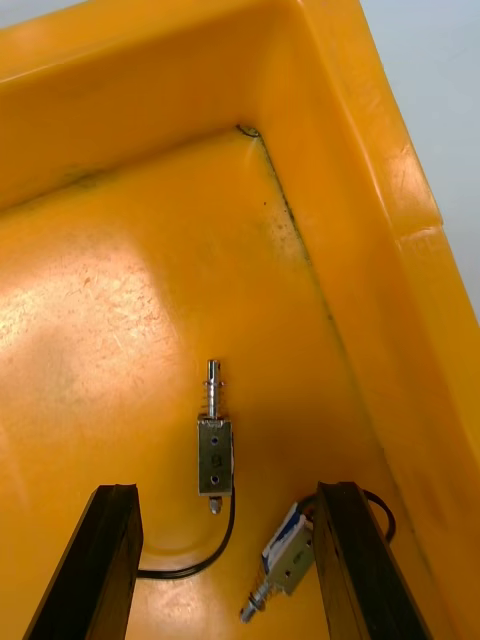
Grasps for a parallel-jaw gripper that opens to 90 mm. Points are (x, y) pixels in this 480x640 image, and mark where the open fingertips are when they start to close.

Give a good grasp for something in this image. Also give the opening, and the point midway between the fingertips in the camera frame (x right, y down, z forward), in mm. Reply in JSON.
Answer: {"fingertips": [[172, 421], [256, 421]], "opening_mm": 36, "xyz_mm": [-7, 48, 169]}

